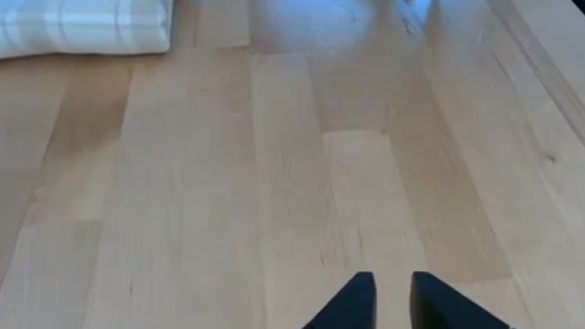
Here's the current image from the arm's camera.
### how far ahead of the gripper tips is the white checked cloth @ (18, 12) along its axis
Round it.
25 cm

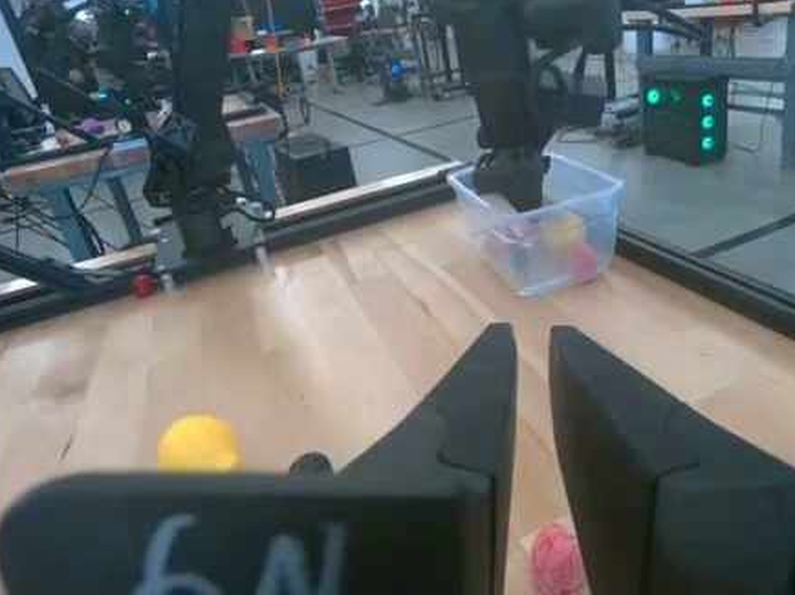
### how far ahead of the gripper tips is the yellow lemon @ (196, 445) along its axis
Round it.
21 cm

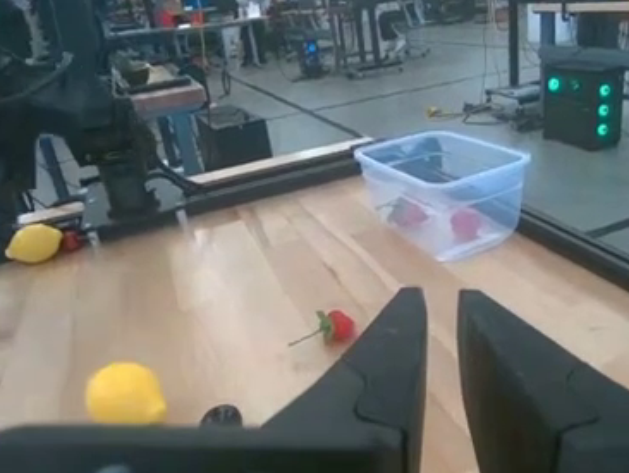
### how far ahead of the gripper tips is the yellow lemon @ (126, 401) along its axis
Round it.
21 cm

